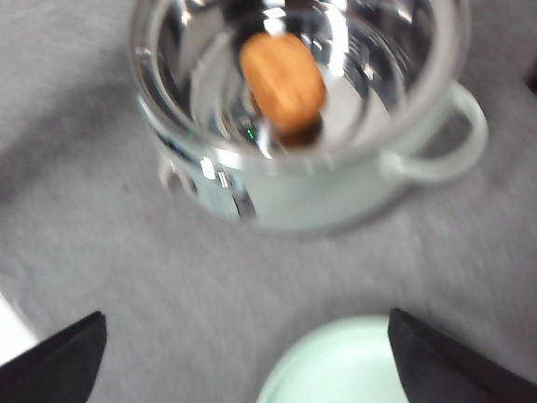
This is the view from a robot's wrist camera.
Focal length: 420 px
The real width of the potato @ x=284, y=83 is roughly 5.5cm.
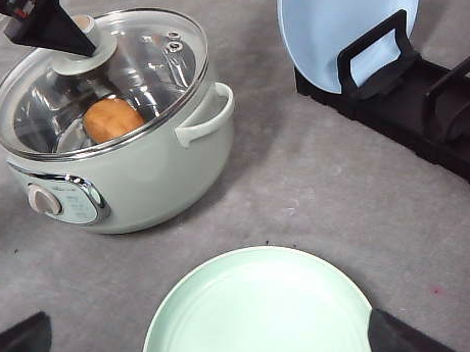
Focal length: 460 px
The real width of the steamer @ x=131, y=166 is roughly 22.2cm.
